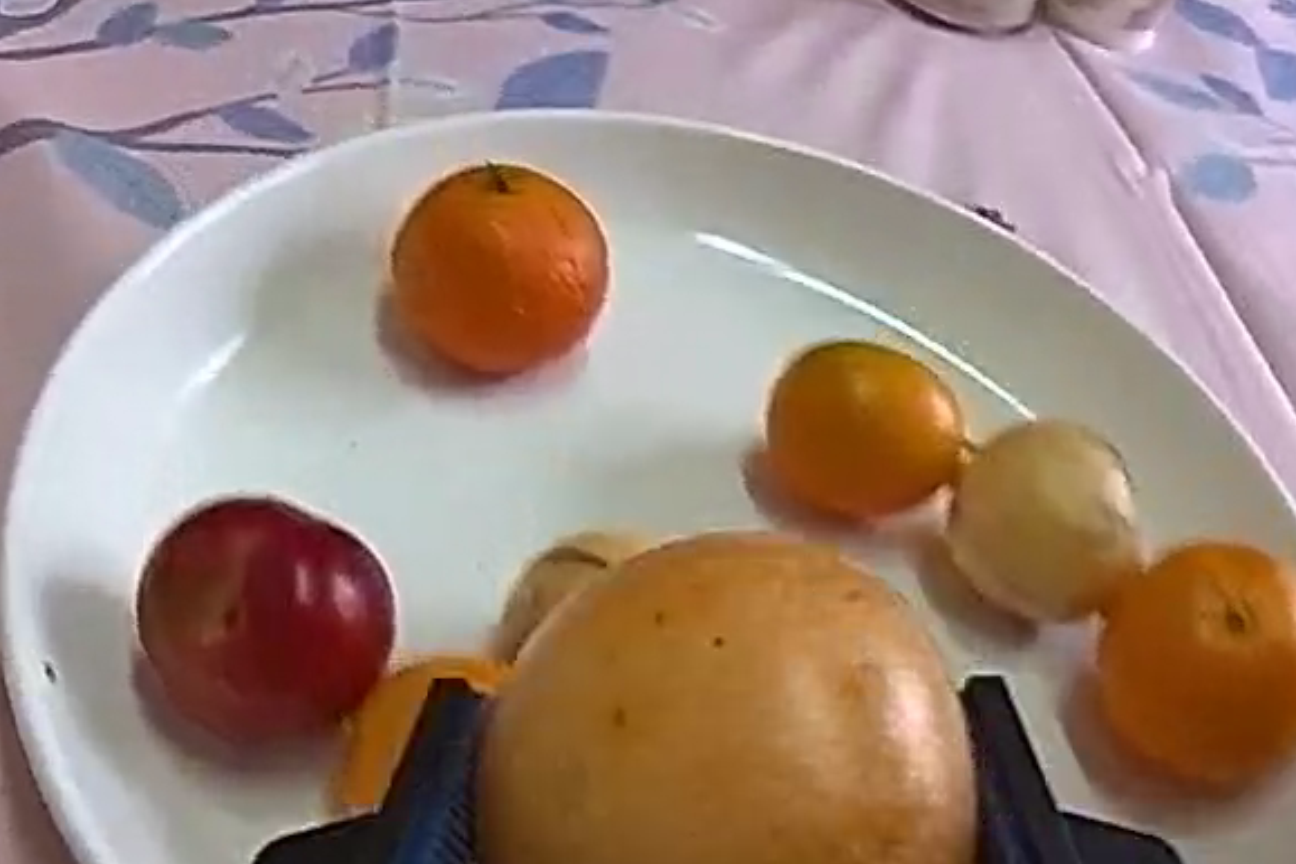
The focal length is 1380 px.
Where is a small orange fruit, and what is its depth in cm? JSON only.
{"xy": [502, 254], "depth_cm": 27.4}
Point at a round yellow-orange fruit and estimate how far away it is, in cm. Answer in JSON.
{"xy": [726, 800], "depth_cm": 9.5}
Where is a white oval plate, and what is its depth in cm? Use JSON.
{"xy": [240, 365], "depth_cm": 26.4}
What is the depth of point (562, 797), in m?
0.10
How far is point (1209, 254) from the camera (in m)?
0.42
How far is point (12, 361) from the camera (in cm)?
27.0
